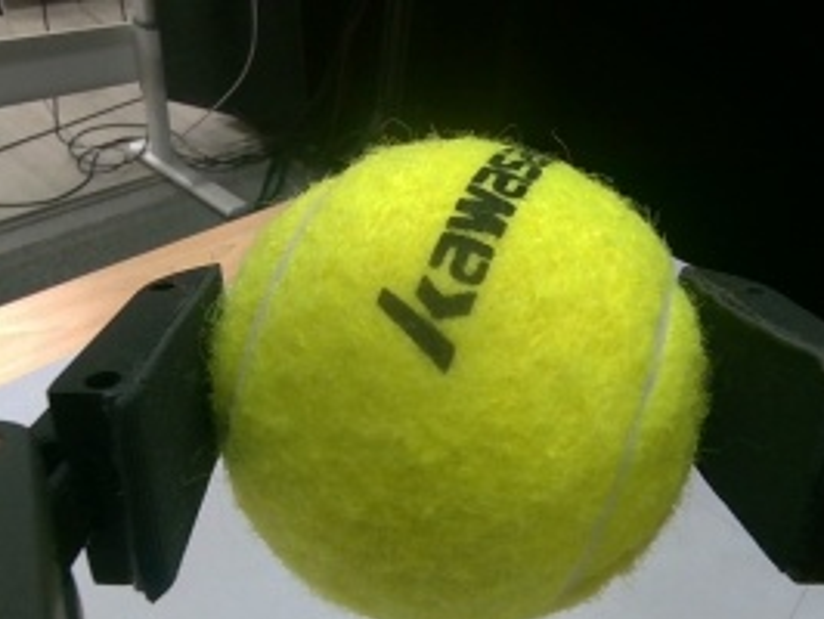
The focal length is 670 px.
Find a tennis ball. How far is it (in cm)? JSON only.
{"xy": [456, 366], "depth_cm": 7.8}
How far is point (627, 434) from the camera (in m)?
0.082
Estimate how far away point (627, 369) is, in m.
0.082
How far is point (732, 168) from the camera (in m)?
1.053
